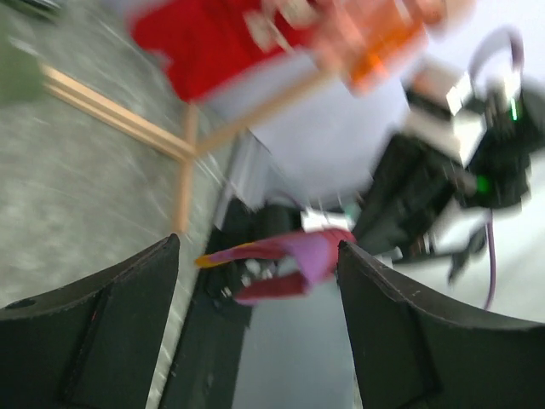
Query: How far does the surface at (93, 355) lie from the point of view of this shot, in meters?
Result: Somewhere near 0.079 meters.
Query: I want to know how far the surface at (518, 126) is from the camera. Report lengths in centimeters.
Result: 27.9 centimeters or so.
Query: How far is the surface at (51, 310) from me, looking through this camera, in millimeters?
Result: Close to 69 millimeters.
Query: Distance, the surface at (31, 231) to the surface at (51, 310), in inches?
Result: Looks like 14.1 inches.
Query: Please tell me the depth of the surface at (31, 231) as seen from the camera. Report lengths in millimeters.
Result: That's 357 millimeters.
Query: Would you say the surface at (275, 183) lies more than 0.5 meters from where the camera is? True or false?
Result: True
